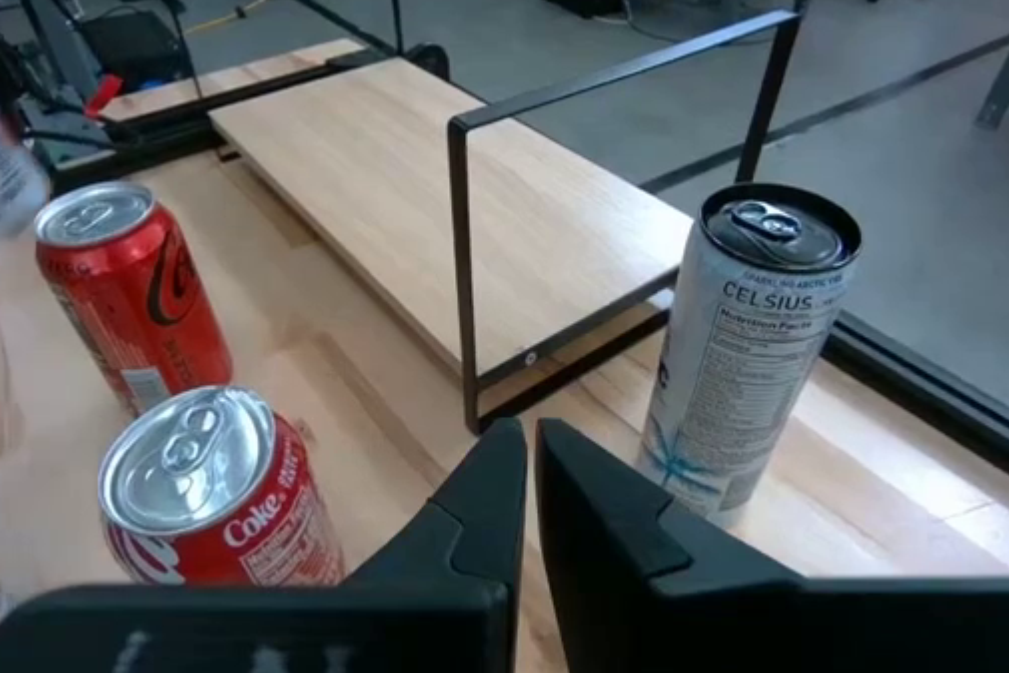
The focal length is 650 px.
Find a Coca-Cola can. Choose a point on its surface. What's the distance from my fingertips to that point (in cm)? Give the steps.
Where the fingertips would meet: at (541, 452), depth ≈ 10.9 cm
Coca-Cola can: at (216, 522), depth ≈ 18.6 cm
Forward = object depth − fingertip depth = 18.6 − 10.9 = 7.7 cm
Right of the fingertips ≈ -8.6 cm
Down from the fingertips ≈ 3.3 cm
Straight-line distance = √(forward² + right² + down²) = √(7.7² + (-8.6)² + 3.3²) = 12.0 cm
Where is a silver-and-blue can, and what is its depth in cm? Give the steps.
Position in the image: (772, 244)
Edges: (671, 318), (805, 375)
Size in pixels = √((805 − 671)² + (375 − 318)²) = 146 px
Real size ≈ 5.2 cm
Depth = focal length × real size / size in pixels = 650 × 5.2 / 146 = 23.2 cm
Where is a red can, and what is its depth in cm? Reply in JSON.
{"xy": [114, 262], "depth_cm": 29.5}
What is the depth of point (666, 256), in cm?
39.4
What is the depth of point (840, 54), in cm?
287.8
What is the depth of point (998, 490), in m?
0.320
